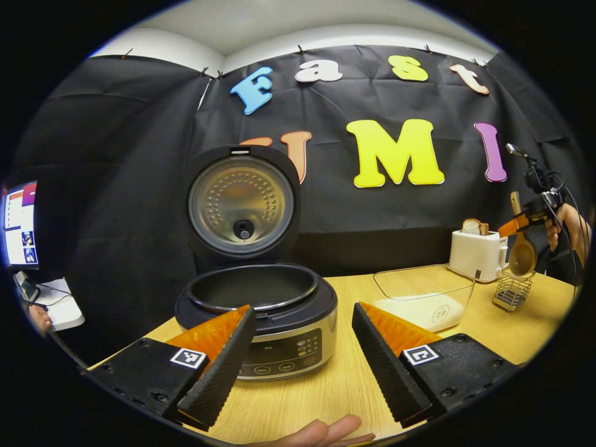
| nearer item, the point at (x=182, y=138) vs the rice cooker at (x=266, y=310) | rice cooker at (x=266, y=310) |
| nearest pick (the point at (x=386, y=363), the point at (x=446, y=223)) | point at (x=386, y=363) |
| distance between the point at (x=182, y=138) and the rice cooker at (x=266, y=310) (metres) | 0.930 |
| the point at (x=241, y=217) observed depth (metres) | 0.338 |
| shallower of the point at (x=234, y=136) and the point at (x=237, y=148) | point at (x=237, y=148) |
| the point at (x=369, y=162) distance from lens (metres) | 0.591 |
